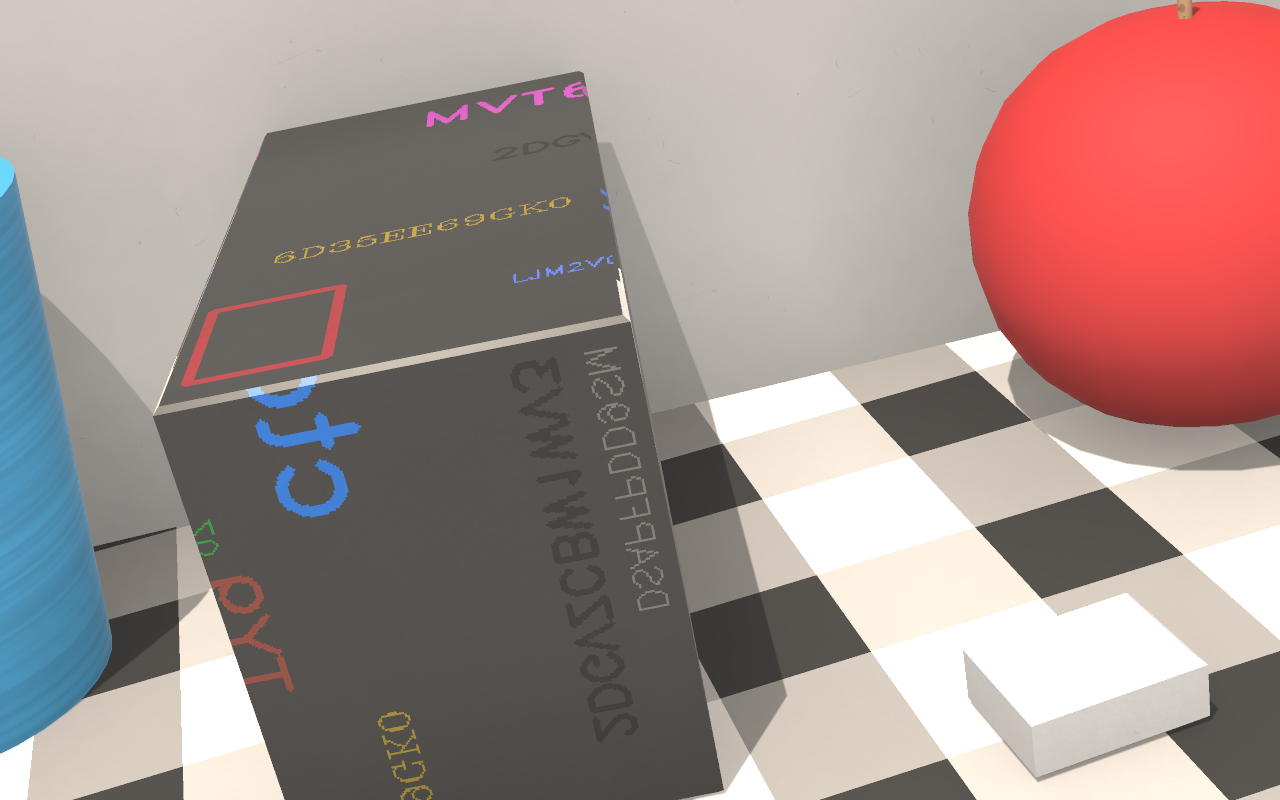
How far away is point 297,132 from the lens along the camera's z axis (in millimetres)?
329

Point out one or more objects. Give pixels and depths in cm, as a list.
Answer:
- block (1086, 683): 24.6 cm

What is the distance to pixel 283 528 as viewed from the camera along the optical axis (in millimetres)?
231

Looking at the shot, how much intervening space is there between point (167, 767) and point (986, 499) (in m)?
0.15

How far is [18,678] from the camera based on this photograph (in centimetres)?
29.7

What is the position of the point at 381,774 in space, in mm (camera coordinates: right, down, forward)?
(-37, 54, 250)

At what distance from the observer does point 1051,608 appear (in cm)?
28.3

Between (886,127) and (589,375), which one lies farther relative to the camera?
(886,127)

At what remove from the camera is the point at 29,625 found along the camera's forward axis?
0.973 ft

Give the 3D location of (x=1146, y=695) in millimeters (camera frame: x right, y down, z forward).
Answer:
(72, 42, 246)

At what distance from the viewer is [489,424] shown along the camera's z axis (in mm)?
227

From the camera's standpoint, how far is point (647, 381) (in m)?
0.37

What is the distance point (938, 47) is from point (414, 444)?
0.558 ft

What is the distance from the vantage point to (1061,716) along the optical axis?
0.796ft

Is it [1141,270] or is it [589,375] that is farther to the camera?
[1141,270]

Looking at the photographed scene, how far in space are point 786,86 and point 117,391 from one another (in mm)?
149

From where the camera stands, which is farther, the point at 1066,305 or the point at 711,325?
the point at 711,325
